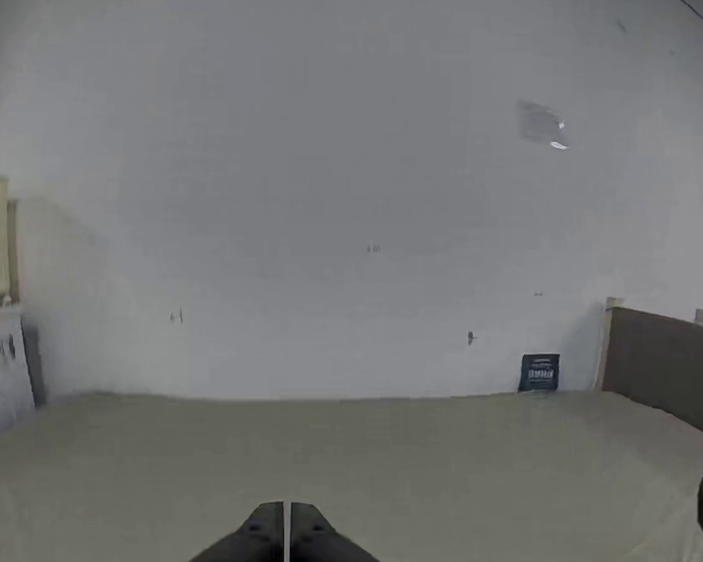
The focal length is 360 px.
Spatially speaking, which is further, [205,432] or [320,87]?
[320,87]

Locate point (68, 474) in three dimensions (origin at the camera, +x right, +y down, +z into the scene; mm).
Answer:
(-550, 360, 471)

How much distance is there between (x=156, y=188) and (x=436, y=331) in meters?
1.028

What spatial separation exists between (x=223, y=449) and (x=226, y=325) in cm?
47.5

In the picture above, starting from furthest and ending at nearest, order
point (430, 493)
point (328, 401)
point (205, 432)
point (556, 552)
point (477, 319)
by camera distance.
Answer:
1. point (477, 319)
2. point (328, 401)
3. point (205, 432)
4. point (430, 493)
5. point (556, 552)

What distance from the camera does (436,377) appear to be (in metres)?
1.147

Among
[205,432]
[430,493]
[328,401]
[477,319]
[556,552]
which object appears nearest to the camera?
[556,552]

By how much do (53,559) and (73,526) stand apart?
0.262ft

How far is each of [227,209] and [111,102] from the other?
2.138 feet

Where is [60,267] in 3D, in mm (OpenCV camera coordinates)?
(-1024, -105, 1000)

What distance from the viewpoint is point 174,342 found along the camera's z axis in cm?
105.0

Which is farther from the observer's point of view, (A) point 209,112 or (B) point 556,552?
(A) point 209,112

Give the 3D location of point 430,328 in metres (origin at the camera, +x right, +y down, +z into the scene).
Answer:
(0.258, 0.146, 1.144)

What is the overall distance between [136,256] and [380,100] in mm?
957

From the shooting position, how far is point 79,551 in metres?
0.291

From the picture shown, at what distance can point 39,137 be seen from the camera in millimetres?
983

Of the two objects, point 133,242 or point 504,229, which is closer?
point 133,242

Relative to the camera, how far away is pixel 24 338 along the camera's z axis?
3.193 feet

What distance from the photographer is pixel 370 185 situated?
1.122m

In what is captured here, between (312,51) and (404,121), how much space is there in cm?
39.4

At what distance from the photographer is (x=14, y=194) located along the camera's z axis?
3.183ft

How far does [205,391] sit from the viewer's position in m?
1.059

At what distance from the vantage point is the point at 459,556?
1.241 ft
